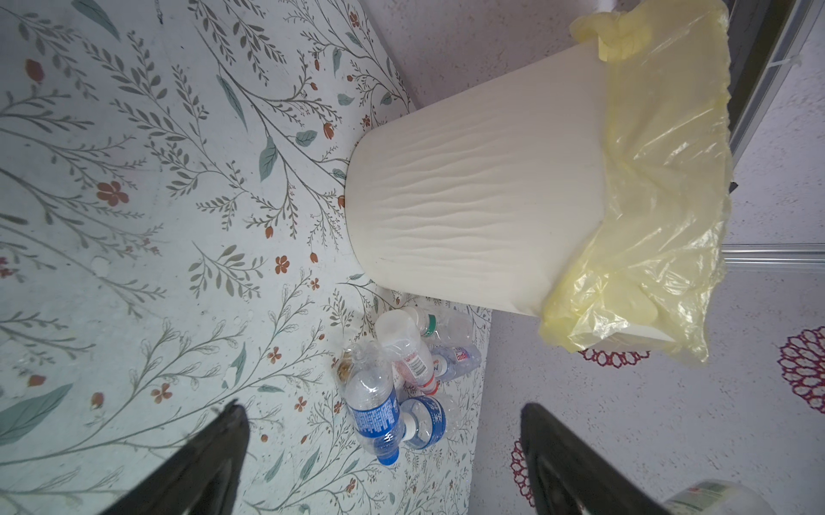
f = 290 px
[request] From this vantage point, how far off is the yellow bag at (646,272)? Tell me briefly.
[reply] 7.3 inches.
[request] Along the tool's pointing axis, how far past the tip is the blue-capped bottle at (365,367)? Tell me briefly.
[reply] Around 6.8 inches to go.
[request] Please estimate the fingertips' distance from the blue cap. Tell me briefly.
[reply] Around 13.0 inches to the blue cap.
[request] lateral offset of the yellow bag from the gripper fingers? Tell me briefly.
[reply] Maybe 6.6 inches to the right.
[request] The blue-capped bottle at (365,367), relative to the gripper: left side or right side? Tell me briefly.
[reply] Left, as far as I can tell.
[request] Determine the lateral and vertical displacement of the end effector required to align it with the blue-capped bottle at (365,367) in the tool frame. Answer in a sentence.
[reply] Go 0.9 inches to the left and 6.3 inches down.
